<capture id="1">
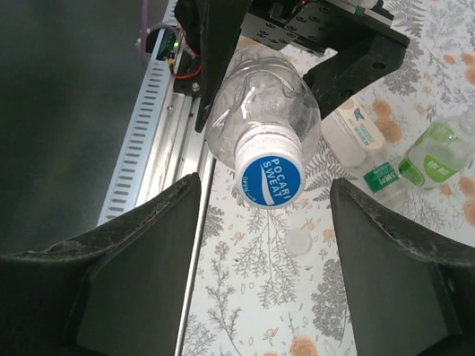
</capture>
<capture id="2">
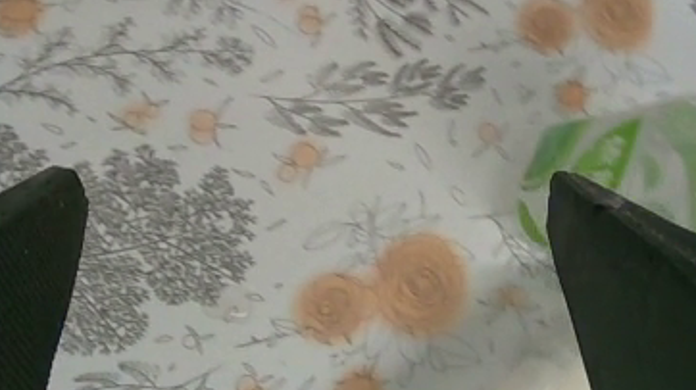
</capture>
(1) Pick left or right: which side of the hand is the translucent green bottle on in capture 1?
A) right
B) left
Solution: A
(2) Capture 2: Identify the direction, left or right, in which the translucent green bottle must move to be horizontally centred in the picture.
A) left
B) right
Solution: A
